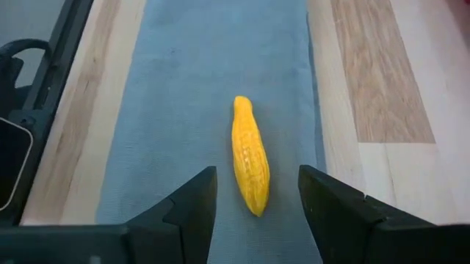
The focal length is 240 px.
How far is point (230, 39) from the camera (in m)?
0.16
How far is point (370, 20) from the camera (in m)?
0.17
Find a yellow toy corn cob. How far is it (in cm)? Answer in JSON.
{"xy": [250, 160], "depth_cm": 11.8}
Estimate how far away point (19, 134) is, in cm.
12.0
